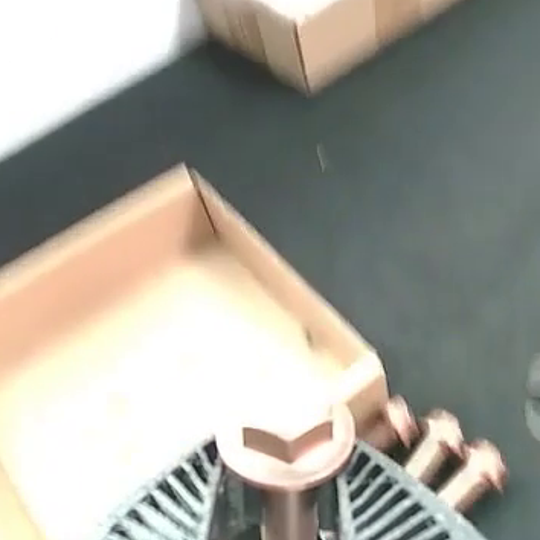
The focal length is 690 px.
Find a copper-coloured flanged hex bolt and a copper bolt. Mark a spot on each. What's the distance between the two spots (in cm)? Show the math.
Copper-coloured flanged hex bolt: at (481, 475), depth ≈ 27.0 cm
Copper bolt: at (392, 429), depth ≈ 28.6 cm
Gap across the image ≈ 3.6 cm
Depth gap = 28.6 − 27.0 = 1.6 cm
Total distance = √(gap across the image² + depth gap²) = √(3.6² + 1.6²) = 3.9 cm
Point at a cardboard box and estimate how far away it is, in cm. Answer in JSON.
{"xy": [78, 369], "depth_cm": 33.5}
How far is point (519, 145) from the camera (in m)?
0.39
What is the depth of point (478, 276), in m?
0.34
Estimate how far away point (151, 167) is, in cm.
41.5
